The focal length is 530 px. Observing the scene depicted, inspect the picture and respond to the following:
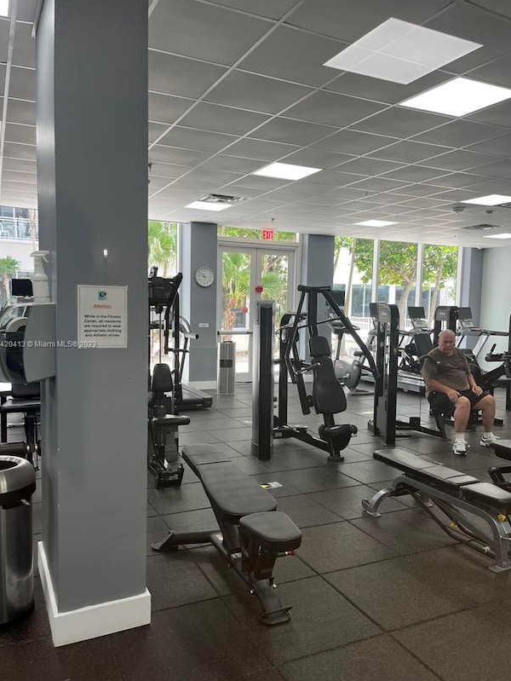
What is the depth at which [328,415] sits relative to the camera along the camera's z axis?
500 cm

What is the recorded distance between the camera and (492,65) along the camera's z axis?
10.2 feet

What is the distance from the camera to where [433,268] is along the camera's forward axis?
37.6 ft

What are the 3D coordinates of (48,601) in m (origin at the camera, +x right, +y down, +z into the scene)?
(-0.90, 1.14, 2.32)

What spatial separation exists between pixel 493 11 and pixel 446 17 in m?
0.21

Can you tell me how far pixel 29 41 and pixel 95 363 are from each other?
1959 mm

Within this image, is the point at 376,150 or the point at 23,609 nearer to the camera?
the point at 23,609

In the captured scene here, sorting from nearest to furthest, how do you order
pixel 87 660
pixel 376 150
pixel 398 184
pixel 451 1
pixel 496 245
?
pixel 87 660
pixel 451 1
pixel 376 150
pixel 398 184
pixel 496 245

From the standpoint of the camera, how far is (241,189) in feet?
21.0

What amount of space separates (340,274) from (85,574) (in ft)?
29.0

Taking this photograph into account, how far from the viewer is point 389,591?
2.64 metres

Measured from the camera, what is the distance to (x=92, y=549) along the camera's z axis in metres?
2.21

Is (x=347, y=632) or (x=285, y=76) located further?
(x=285, y=76)

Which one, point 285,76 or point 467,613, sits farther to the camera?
point 285,76

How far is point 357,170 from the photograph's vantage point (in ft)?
17.5

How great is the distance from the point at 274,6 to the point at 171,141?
7.33 feet

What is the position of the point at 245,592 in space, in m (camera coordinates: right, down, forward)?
(-0.05, 1.25, 2.62)

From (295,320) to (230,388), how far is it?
366 cm

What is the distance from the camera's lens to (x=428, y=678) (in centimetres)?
201

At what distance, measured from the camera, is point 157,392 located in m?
4.27

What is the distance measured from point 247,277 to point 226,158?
4.40 m

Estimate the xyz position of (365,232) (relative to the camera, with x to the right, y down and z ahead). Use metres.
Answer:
(1.97, -1.93, 9.48)

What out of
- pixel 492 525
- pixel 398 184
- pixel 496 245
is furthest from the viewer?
pixel 496 245
